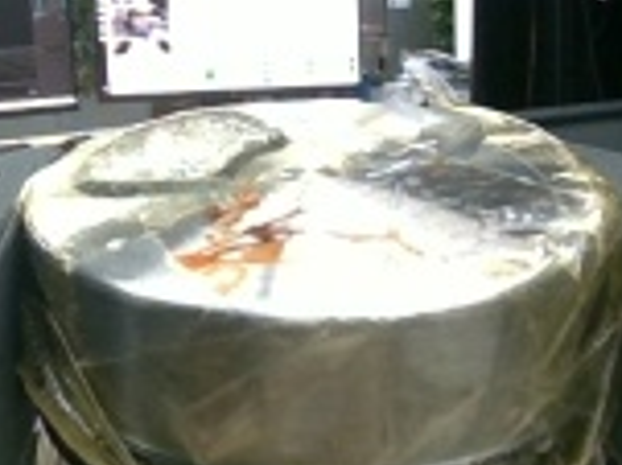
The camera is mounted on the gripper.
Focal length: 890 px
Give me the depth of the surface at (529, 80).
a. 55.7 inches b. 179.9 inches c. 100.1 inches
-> a. 55.7 inches
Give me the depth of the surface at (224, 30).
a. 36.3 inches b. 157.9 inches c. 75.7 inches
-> c. 75.7 inches
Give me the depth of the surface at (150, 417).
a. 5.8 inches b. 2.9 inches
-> b. 2.9 inches
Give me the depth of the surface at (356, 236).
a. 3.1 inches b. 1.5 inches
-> a. 3.1 inches
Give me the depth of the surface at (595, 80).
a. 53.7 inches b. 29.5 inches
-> a. 53.7 inches
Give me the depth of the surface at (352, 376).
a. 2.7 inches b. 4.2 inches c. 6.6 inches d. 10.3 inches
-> a. 2.7 inches
